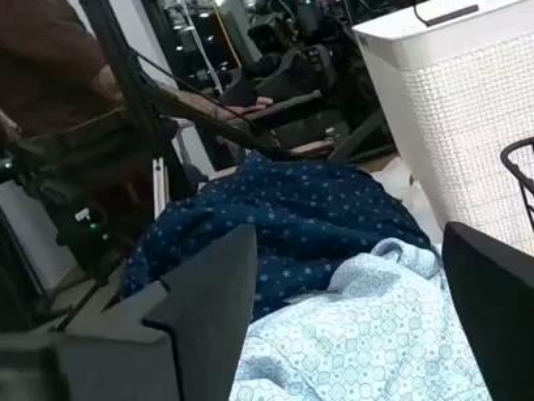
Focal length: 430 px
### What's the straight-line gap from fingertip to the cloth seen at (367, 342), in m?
0.138 m

